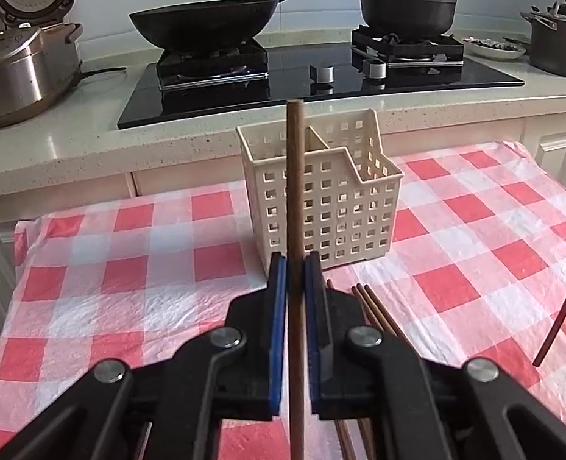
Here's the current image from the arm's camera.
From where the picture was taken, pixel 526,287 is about 35.5cm away.
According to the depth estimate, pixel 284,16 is 95.0cm from the camera.
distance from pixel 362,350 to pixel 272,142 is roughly 32.8cm
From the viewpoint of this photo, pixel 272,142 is 38.1cm away.
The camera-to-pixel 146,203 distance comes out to 53.2cm.
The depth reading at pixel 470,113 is 56.6cm.
